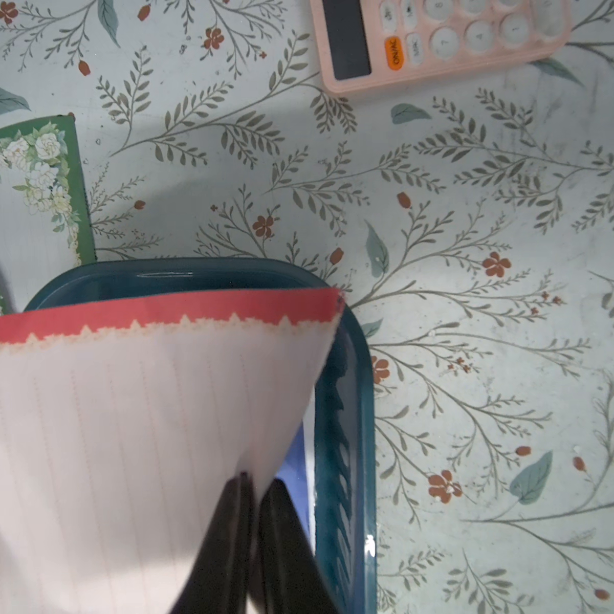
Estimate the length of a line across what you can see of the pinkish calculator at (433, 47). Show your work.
Real span ≈ 13.7 cm
Edges: (318, 47), (559, 47)
Apparent span = 559 - 318 = 241 px
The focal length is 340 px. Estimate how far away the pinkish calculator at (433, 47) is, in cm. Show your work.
Distance = focal length · real span / apparent span = 340 · 13.7 / 241 = 19.3 cm
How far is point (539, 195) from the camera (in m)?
0.202
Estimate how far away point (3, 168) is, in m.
0.226
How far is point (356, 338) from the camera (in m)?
0.144
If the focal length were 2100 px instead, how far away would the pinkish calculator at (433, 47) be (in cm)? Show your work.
Distance = focal length · real span / apparent span = 2100 · 13.7 / 241 = 119.4 cm
